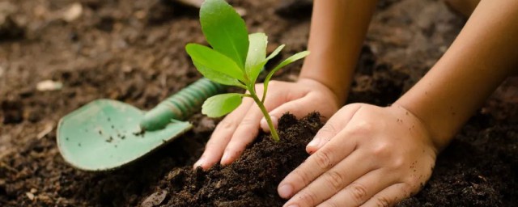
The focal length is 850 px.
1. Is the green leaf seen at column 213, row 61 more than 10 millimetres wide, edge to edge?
yes
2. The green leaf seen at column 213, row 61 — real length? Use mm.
51
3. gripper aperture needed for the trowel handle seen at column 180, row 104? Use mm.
27
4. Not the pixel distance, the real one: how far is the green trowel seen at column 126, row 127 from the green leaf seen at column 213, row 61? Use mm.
244
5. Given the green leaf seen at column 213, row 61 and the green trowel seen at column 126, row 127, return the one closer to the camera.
green leaf
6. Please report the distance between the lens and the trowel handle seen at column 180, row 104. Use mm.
862
